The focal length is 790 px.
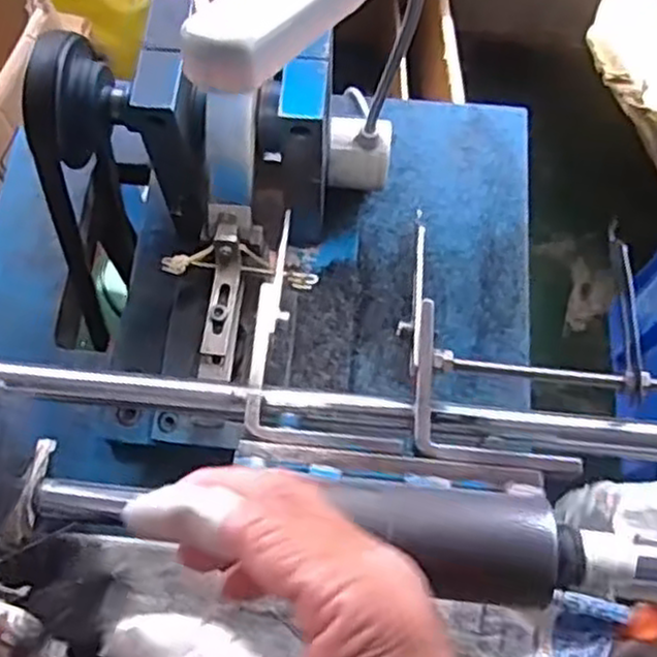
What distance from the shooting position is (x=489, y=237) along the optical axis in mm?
475

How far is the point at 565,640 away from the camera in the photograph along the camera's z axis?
1.305ft

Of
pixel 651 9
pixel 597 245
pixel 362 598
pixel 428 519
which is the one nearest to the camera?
pixel 362 598

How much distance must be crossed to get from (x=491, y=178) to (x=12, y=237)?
297mm

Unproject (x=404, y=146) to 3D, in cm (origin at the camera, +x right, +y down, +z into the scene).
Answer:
(4.8, -11.5, 49.2)

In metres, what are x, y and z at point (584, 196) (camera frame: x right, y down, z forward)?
(0.380, -0.198, 1.192)

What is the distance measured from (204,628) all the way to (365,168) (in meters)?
0.277

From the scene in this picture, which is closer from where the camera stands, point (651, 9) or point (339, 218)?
point (339, 218)

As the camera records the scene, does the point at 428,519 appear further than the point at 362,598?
Yes

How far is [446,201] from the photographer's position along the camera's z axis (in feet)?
1.579

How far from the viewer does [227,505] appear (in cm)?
22.3

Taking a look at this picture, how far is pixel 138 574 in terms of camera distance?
1.312 feet

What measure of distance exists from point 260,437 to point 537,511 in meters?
0.107

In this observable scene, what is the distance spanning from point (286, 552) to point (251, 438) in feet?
0.361

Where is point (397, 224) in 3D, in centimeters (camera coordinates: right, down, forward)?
(4.1, -6.3, 47.5)

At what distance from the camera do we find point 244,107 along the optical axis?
33.7 centimetres

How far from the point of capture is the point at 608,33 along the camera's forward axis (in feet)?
2.390

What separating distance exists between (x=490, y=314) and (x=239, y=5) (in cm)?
27.9

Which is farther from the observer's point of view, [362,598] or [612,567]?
[612,567]

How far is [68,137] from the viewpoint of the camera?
0.369 metres

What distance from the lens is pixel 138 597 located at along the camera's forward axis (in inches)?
15.75

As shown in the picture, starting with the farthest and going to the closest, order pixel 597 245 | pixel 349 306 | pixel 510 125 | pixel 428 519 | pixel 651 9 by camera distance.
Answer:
pixel 597 245
pixel 651 9
pixel 510 125
pixel 349 306
pixel 428 519

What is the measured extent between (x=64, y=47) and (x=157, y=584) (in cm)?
26.8
